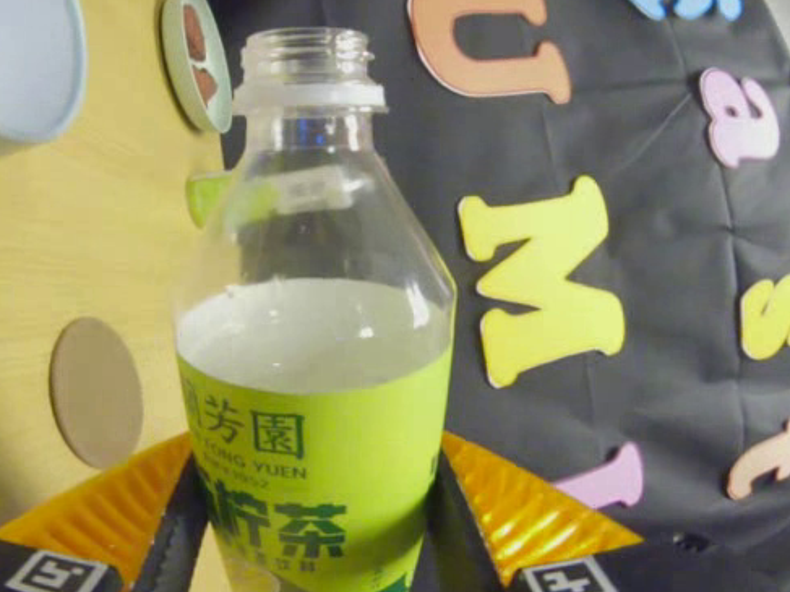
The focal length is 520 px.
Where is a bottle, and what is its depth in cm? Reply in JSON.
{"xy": [313, 307], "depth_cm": 9.5}
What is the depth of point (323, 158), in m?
0.104
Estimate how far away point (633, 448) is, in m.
0.755
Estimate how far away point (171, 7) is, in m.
0.543
